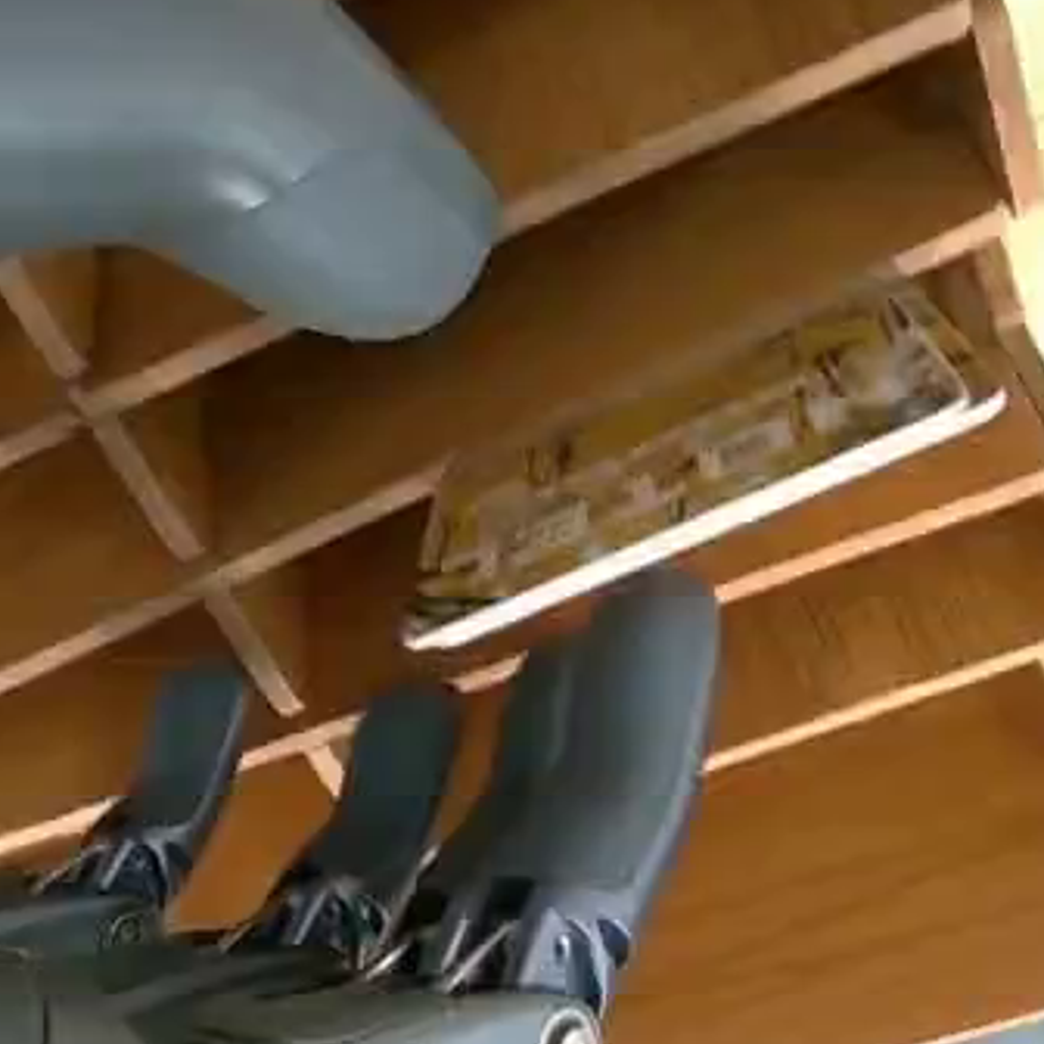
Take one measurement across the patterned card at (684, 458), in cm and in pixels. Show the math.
True size ≈ 5.4 cm
Edges: (423, 569), (961, 341)
Size in pixels = √((961 - 423)² + (569 - 341)²) = 584 px
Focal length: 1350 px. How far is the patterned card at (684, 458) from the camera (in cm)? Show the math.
Distance = focal length × true size / size in pixels = 1350 × 5.4 / 584 = 12.5 cm
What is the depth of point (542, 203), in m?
0.14
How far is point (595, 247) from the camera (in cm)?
16.1
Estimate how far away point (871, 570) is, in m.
0.18
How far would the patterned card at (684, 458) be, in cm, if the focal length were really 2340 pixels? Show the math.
Distance = focal length × true size / size in pixels = 2340 × 5.4 / 584 = 21.6 cm
